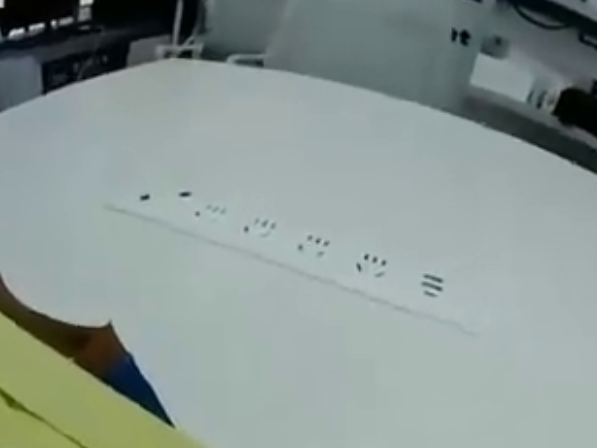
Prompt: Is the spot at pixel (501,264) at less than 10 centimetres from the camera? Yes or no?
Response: No.

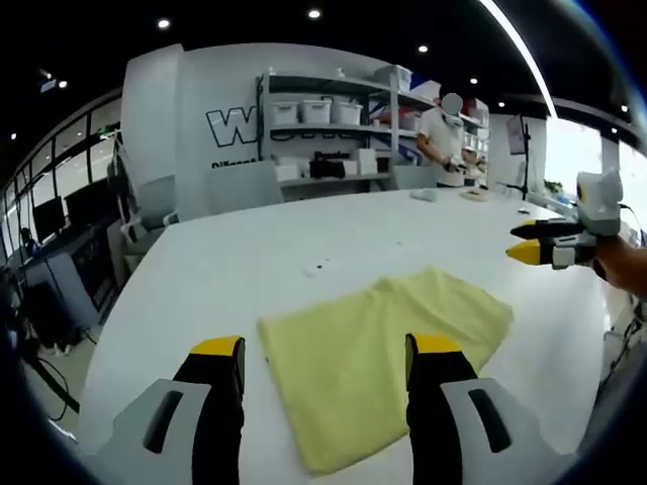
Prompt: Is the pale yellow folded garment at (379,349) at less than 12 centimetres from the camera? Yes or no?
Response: No.

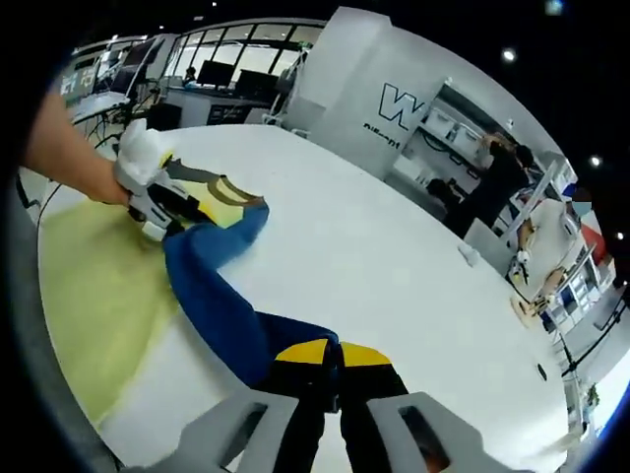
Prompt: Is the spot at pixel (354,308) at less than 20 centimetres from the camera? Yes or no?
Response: No.

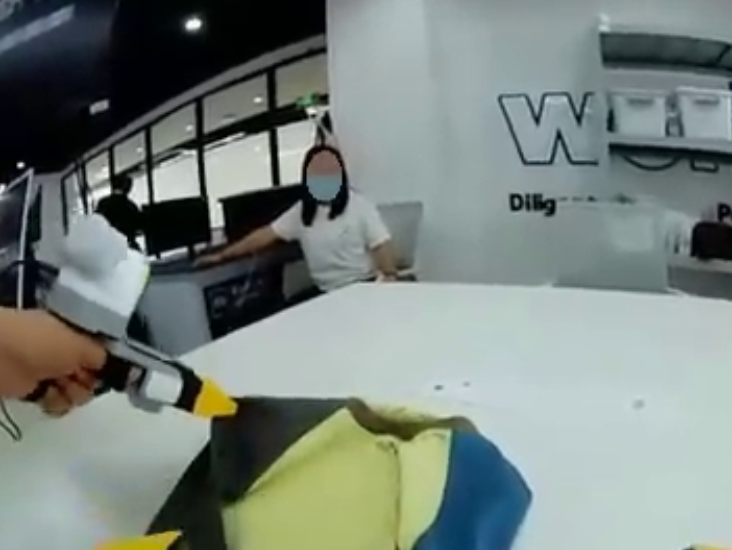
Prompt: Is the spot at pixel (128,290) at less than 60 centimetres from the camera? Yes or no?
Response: Yes.

